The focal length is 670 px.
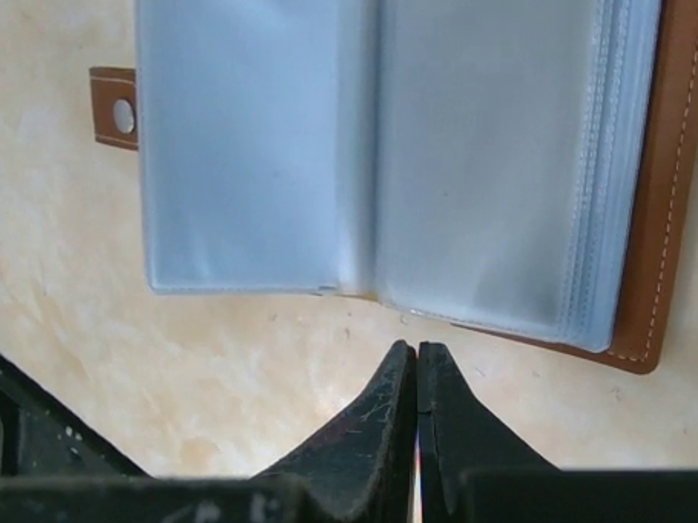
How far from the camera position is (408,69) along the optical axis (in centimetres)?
16.8

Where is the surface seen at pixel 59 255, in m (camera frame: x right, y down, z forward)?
(-0.121, -0.003, 0.298)

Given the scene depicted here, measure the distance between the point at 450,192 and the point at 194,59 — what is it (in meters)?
0.07

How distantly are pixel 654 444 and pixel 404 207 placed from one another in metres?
0.09

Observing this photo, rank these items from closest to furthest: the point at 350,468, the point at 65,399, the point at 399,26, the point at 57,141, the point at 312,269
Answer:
the point at 350,468 → the point at 399,26 → the point at 312,269 → the point at 57,141 → the point at 65,399

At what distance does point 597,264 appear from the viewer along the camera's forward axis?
0.15m

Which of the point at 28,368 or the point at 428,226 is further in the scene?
the point at 28,368

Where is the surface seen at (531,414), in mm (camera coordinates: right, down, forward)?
(52, 44, 184)

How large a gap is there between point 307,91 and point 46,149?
15.3 centimetres

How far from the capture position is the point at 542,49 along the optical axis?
0.15 m

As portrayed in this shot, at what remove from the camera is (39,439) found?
342 millimetres

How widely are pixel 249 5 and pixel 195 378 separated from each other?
5.80 inches

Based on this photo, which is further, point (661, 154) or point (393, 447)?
point (661, 154)

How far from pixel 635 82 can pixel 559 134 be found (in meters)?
0.02

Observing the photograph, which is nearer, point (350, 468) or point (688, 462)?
point (350, 468)

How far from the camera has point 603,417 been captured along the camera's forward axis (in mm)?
172

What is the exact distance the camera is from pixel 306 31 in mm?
175

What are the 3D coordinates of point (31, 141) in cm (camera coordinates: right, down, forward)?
(-12.8, -4.9, 29.0)

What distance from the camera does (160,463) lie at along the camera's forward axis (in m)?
0.29

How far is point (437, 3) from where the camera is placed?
0.525ft

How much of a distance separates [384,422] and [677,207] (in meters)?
0.09

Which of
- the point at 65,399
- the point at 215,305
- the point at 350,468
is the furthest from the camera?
the point at 65,399

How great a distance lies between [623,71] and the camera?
13.9cm
